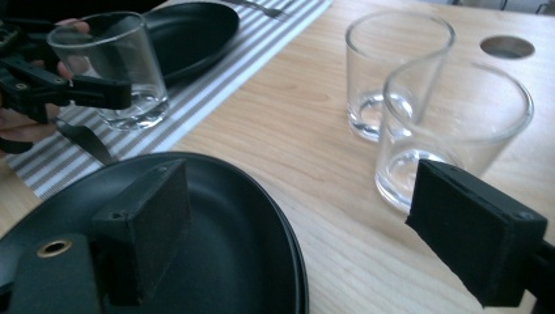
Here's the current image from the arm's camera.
Operator: Next: depth of the plate seen at (216, 216) minus depth of the surface at (144, 216).
(A) 3.8 inches
(B) 5.5 inches
(C) 2.7 inches
Robot: B
Operator: Give me the range from the camera to the surface at (278, 131).
(A) 5.4 inches
(B) 10.9 inches
Robot: B
Operator: Quick one: depth of the surface at (490, 162)?
(A) 6.1 inches
(B) 11.3 inches
Robot: A
